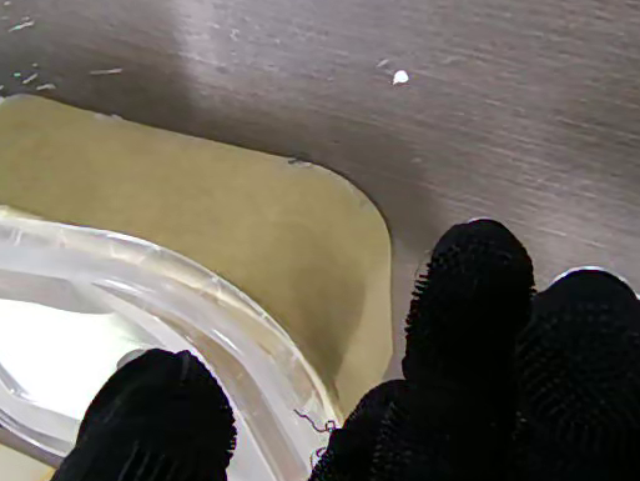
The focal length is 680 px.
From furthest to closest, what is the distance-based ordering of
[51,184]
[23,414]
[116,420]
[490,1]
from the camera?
[23,414], [51,184], [490,1], [116,420]

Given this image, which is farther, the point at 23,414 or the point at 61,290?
the point at 23,414

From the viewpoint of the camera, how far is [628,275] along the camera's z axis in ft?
0.557

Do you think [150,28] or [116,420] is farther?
[150,28]

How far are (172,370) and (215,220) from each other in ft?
0.210

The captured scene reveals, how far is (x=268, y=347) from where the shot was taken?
15.9cm

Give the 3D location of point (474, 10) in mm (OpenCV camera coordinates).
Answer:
(33, -48, 143)

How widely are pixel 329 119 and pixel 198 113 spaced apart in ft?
0.142

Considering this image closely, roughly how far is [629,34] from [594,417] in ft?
0.257

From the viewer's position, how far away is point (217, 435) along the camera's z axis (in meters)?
0.105

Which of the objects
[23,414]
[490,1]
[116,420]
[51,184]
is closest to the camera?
[116,420]

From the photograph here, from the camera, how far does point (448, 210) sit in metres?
0.185

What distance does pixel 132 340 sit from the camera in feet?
0.602

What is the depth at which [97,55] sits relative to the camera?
0.208m

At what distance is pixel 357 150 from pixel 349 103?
14 millimetres

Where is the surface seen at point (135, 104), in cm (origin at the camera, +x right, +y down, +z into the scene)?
(-5.5, -4.1, 21.5)

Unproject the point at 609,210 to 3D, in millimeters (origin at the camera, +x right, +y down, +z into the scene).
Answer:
(71, -7, 160)

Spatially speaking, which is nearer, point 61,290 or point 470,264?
point 470,264

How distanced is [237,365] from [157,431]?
6.7cm

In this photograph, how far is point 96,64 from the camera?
210mm

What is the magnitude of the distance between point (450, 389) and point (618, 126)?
7.6 centimetres

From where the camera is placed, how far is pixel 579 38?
0.136m

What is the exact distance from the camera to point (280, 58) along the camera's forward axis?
17.7 centimetres
